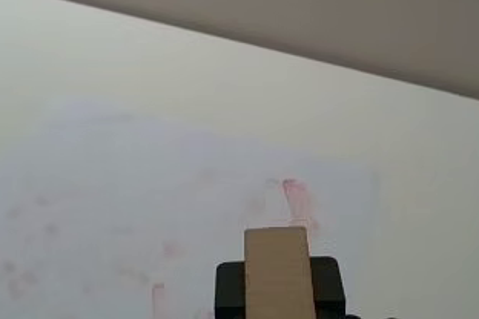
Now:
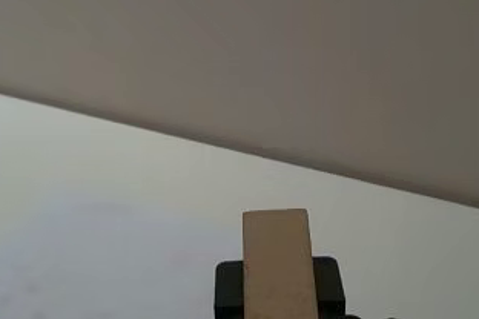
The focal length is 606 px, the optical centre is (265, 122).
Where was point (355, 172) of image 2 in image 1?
[427, 86]
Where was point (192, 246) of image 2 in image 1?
[258, 156]
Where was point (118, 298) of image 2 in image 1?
[184, 206]
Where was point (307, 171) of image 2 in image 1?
[376, 83]
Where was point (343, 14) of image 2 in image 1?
out of view
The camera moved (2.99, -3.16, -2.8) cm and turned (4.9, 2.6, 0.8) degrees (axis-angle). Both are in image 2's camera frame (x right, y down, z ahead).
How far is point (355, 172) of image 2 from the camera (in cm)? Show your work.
Match in image 1: (427, 86)
Lens distortion: small
Corrected for the turn = (427, 86) rotated by (-4.9, -2.6, -0.8) degrees = (397, 136)
Shift in x = 397 − 355 = 42 px
Pixels from centre = 397 − 265 = 132 px
Depth = (focal length × move right − pixels from centre × move ahead) / shift = (606 × 2.99 − 132 × (-2.8)) / 42 = (1811.94 − (-369.6)) / 42 = 2181.54 / 42 = 51.9 cm
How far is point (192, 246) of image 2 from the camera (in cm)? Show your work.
Match in image 1: (258, 156)
Lens distortion: small
Corrected for the turn = (258, 156) rotated by (-4.9, -2.6, -0.8) degrees = (231, 209)
Shift in x = 231 − 192 = 39 px
Pixels from centre = 231 − 265 = -34 px
Depth = (focal length × move right − pixels from centre × move ahead) / shift = (606 × 2.99 − (-34) × (-2.8)) / 39 = (1811.94 − 95.2) / 39 = 1716.74 / 39 = 44.0 cm
